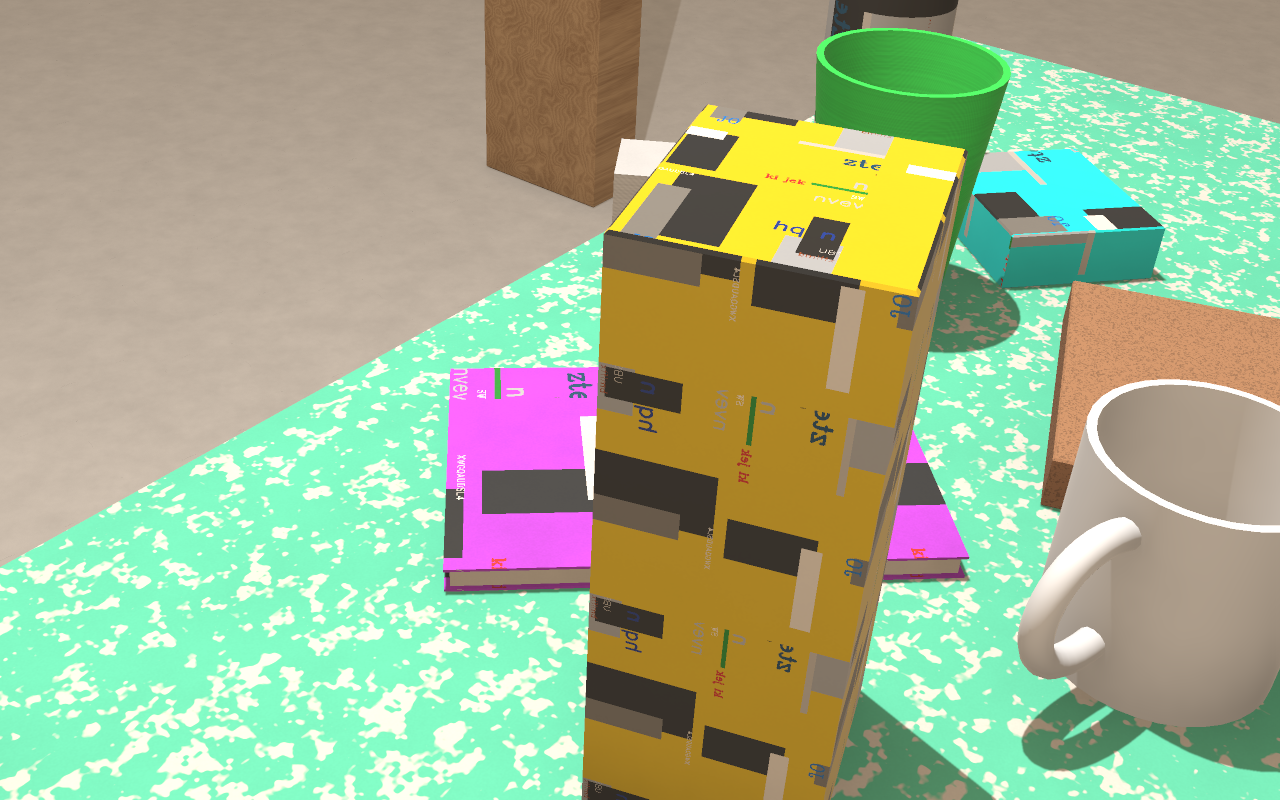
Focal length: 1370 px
deeper object, the mug at (1168, 563) vs the box at (753, 448)	The mug
distance camera to the point at (74, 555)	0.45 metres
lens-to-point at (375, 467) distance	0.50 metres
depth difference (the point at (233, 409) farther than the point at (739, 467))	1.74 metres
true distance the mug at (1168, 563) to the box at (753, 448)	0.16 metres
straight-line distance the point at (74, 555) to the point at (719, 568)	0.25 metres
straight-line distance the point at (790, 613) to the point at (699, 186)	0.10 metres
the point at (699, 186) camera distance	0.29 metres
